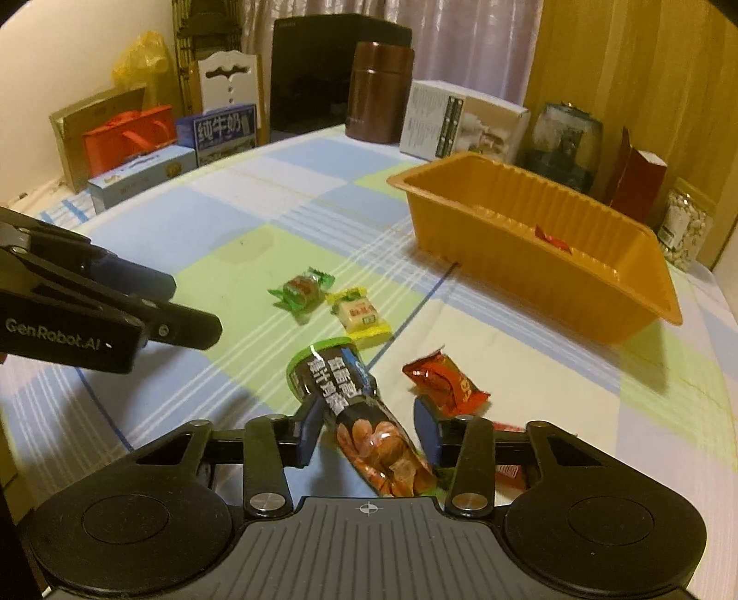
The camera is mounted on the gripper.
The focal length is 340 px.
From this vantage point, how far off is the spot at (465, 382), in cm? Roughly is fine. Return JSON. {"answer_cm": 19}
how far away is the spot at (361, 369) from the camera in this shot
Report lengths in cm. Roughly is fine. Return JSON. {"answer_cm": 18}
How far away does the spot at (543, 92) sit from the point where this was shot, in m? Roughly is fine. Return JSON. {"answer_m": 0.48}
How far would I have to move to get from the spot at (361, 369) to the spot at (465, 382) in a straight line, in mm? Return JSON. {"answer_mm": 58}
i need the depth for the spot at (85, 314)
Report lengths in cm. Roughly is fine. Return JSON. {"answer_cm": 8}
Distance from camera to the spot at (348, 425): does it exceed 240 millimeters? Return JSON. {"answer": false}
